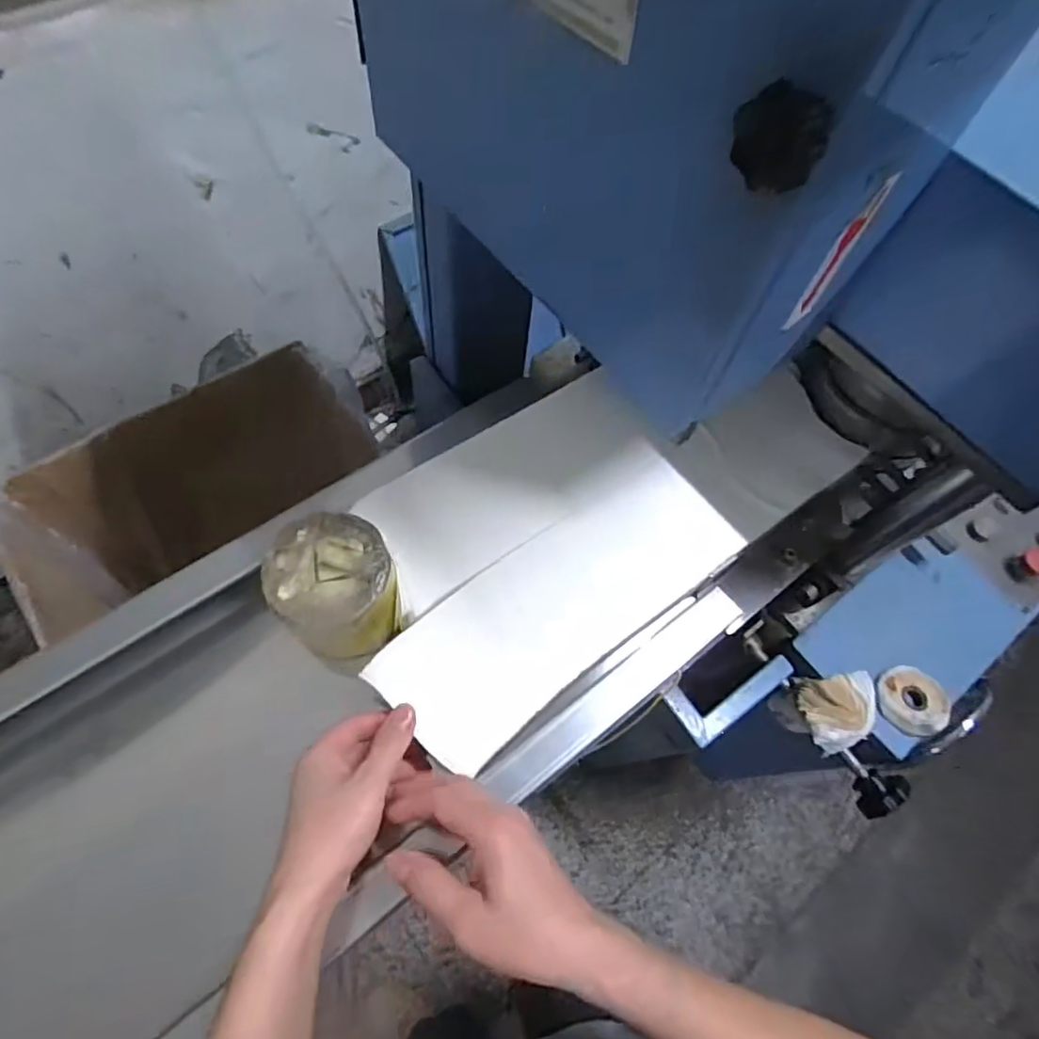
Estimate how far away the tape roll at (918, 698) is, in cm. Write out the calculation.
Endpoints: (877, 703), (951, 703)
Physical span ~ 8.2 cm
Apparent span = 951 - 877 = 74 px
Focal length ~ 610 px
Distance = focal length * physical span / apparent span = 610 * 8.2 / 74 = 67.6 cm
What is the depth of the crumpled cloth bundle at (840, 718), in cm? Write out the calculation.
Endpoints: (836, 675), (836, 753)
Physical span ~ 8.7 cm
Apparent span = 753 - 675 = 78 px
Distance = focal length * physical span / apparent span = 610 * 8.7 / 78 = 68.0 cm
